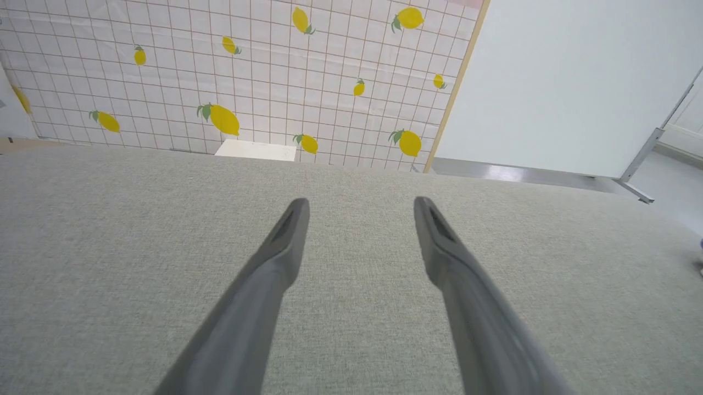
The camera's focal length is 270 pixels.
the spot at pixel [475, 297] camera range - 0.069 m.
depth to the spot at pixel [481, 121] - 1.068 m.
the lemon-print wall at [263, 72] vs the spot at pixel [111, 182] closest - The spot at pixel [111, 182].
